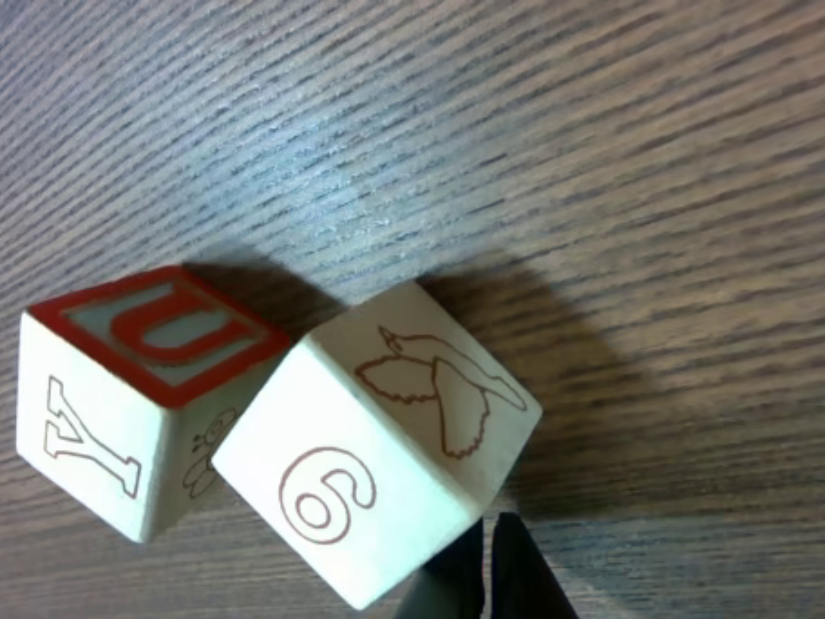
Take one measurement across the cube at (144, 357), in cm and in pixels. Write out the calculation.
True size ≈ 4.1 cm
Edges: (62, 485), (196, 277)
Size in the image = sqrt((196 - 62)^2 + (485 - 277)^2) = 247 px
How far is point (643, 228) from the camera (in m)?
0.080
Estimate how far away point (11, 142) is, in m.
0.118
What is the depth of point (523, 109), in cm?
8.1
